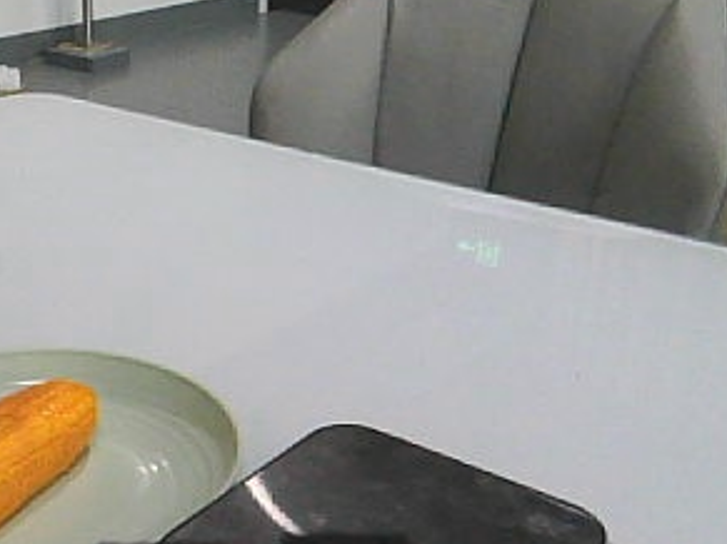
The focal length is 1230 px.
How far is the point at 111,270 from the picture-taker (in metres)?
0.813

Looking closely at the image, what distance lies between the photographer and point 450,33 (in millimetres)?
1307

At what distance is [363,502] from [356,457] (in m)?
0.034

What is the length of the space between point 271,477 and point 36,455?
10.5cm

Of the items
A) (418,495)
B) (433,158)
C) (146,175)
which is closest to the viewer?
(418,495)

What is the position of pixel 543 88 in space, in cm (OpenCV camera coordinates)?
(17.9, -18.5, 127.6)

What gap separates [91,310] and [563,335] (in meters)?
0.289

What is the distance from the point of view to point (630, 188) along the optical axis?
118.2 centimetres

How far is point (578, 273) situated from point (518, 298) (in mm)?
68

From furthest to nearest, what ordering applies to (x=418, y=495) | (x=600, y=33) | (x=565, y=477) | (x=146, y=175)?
(x=600, y=33) > (x=146, y=175) > (x=565, y=477) > (x=418, y=495)

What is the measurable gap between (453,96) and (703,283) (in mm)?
513

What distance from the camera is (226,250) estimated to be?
33.85 inches

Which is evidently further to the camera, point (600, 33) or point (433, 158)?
point (433, 158)

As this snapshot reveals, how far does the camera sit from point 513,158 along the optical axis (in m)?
1.300

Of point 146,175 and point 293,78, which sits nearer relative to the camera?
point 146,175

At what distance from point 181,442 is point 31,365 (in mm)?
99

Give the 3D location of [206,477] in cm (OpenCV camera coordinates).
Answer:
(-7.2, 9.4, 55.7)

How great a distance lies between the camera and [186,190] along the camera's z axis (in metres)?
0.977

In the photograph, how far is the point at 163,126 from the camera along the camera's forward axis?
3.778 feet

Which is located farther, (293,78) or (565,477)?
(293,78)

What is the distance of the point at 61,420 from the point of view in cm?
54.4

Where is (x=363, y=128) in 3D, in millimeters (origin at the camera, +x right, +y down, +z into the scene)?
(-1, -153, 1319)

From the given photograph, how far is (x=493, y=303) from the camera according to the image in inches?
31.61
